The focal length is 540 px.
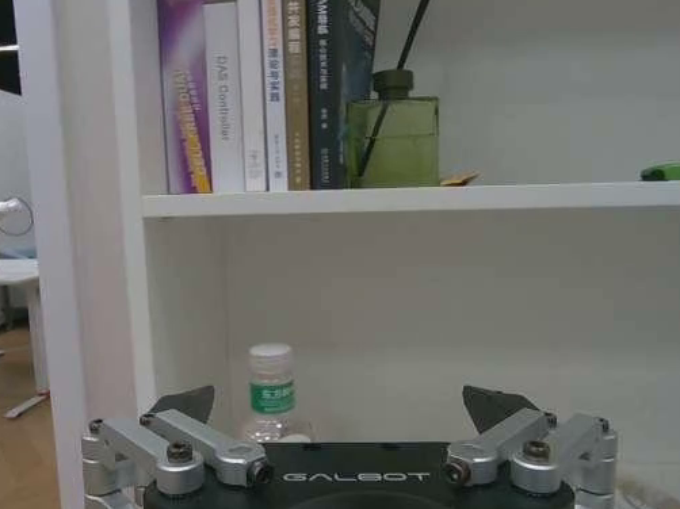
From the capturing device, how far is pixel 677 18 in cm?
62.2

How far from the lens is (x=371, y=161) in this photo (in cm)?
53.5

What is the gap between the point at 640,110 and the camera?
2.082 feet

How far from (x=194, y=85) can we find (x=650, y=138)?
51.5 cm

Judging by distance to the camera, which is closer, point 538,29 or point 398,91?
point 398,91

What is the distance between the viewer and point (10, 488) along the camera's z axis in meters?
1.938

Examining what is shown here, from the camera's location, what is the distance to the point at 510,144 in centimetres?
64.6

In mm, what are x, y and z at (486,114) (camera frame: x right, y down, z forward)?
(172, -165, 644)

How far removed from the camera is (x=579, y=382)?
2.194 ft

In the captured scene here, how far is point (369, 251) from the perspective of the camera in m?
0.665

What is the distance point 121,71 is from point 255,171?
0.135 meters

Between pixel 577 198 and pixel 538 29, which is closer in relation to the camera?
pixel 577 198

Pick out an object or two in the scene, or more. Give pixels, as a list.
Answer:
- small clear bottle [270,397]

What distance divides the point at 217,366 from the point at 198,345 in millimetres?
84

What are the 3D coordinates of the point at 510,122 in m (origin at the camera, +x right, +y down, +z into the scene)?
(0.199, -0.155, 0.643)

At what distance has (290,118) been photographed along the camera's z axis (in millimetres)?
472

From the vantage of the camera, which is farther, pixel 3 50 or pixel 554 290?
pixel 3 50

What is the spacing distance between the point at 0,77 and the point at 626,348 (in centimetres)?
588.7
